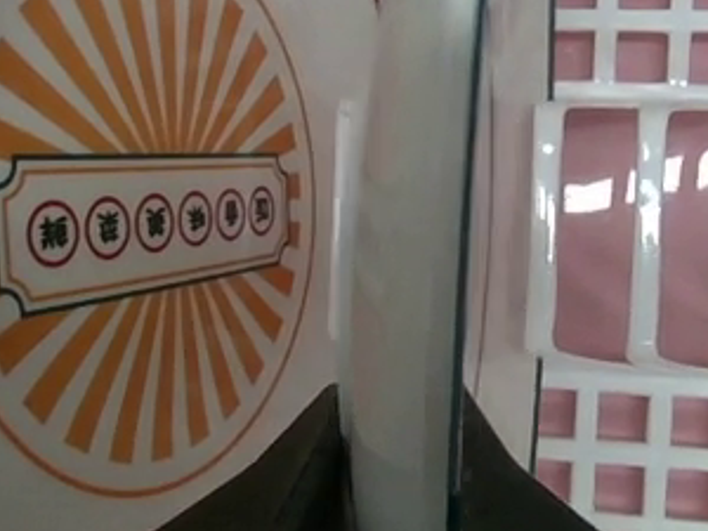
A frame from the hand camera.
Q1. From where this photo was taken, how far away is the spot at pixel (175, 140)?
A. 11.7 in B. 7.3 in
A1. B

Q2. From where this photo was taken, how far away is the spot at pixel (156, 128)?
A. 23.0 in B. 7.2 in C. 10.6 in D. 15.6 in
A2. B

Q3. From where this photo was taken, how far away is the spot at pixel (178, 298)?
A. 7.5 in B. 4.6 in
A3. A

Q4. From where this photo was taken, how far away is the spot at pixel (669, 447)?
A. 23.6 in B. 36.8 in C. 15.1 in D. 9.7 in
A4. D

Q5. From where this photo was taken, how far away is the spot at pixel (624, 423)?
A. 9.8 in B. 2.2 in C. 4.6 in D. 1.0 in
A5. A

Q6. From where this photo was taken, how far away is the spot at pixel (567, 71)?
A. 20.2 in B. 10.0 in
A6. B

